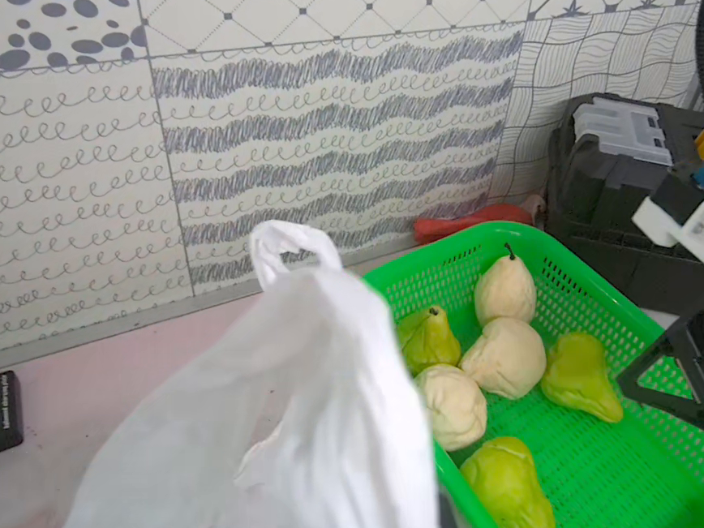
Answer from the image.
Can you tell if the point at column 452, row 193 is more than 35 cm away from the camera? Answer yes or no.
yes
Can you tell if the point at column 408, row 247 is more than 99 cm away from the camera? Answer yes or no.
no
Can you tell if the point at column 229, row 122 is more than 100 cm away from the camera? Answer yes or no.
no
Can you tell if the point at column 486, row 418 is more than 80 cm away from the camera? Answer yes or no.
no
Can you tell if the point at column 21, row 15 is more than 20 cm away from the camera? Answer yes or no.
yes
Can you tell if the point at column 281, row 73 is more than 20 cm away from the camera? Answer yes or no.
yes
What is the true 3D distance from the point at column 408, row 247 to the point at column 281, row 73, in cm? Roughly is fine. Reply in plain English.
Roughly 29 cm.
